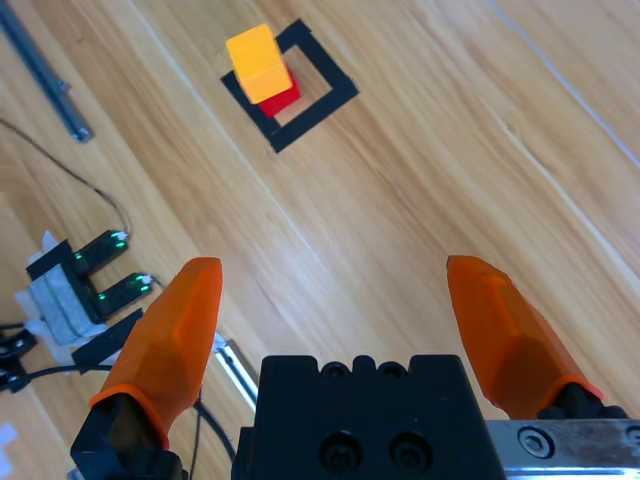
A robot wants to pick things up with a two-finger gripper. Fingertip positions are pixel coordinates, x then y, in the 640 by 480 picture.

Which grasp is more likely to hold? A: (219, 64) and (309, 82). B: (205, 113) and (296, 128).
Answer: A

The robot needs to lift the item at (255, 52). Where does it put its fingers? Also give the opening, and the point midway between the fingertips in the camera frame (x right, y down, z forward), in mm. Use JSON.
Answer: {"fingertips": [[232, 87], [294, 58]], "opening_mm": 60, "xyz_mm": [-50, -154, 342]}

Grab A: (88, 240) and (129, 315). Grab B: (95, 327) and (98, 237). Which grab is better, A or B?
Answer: A

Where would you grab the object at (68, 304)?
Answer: [[73, 247], [120, 318]]

